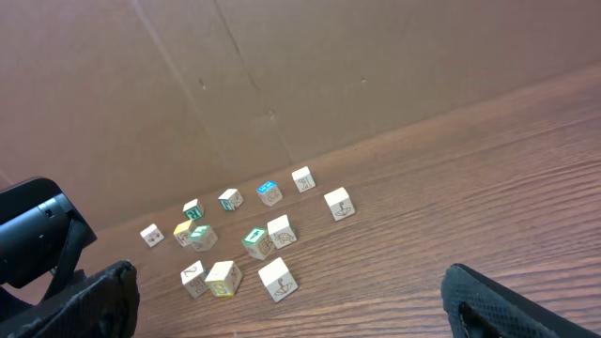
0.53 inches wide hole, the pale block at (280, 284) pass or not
Nope
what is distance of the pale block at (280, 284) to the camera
Roughly 0.333 meters from the viewpoint.
